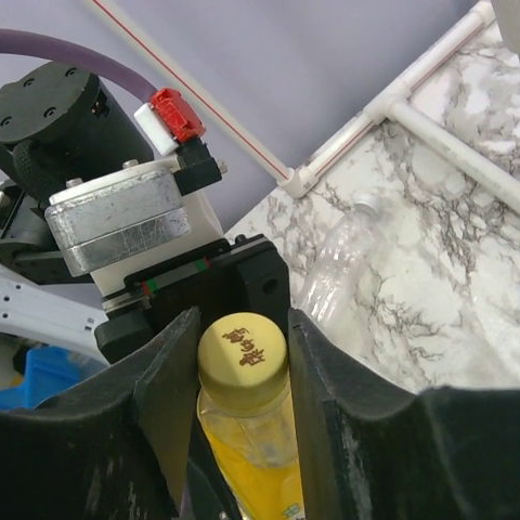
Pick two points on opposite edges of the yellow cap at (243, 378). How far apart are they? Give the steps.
Real size ≈ 3.2 cm
Opposite edges: (243, 313), (243, 415)
Size in the image = 415 - 313 = 102 px
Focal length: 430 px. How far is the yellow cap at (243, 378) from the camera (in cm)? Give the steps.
Distance from the camera = focal length * real size / size in the image = 430 * 3.2 / 102 = 13.5 cm
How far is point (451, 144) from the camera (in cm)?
51.4
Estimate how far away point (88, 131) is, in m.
0.20
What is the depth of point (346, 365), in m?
0.09
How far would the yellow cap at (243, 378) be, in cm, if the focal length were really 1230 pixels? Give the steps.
Distance from the camera = focal length * real size / size in the image = 1230 * 3.2 / 102 = 38.6 cm
